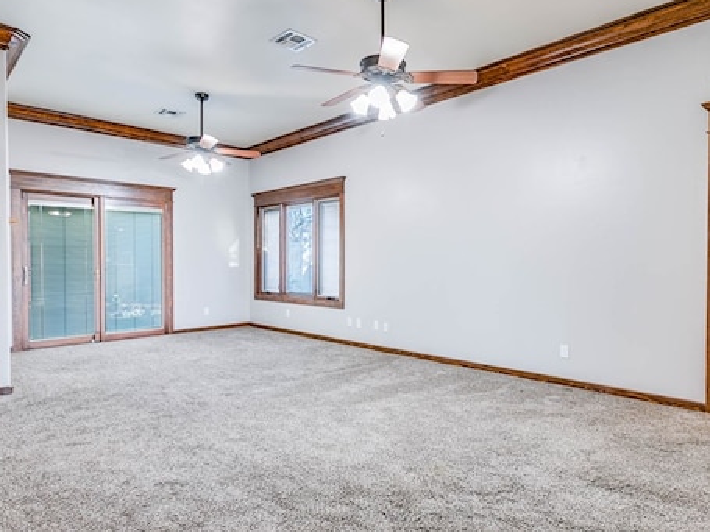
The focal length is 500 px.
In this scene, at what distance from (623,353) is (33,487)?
436 cm

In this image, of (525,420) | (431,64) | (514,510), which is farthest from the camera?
(431,64)

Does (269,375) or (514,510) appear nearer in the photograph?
(514,510)

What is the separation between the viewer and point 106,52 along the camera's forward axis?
16.3 ft

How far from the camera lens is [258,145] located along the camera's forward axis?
29.0 feet

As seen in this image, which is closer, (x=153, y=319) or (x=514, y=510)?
(x=514, y=510)

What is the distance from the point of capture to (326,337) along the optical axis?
7.57 metres

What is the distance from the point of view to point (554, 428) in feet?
11.8

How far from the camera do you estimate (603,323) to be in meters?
4.47

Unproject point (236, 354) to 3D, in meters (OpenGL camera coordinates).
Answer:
(-1.49, -1.12, -6.46)

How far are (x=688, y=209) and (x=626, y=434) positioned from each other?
187cm

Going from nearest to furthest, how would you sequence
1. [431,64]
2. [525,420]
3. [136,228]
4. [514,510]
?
[514,510]
[525,420]
[431,64]
[136,228]

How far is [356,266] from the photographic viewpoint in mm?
7153

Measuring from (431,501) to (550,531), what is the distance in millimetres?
567

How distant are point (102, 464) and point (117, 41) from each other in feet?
12.1

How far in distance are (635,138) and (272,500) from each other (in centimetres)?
400

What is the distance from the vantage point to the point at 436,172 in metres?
5.96

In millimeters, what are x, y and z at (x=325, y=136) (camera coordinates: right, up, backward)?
(-443, 1964, -7644)

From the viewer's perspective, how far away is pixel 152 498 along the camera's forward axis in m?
2.61

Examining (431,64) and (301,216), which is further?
(301,216)

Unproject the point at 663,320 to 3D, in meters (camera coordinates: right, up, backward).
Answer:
(2.56, -0.45, -4.09)

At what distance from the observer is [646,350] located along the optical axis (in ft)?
13.7

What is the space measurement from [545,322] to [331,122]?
4172 mm
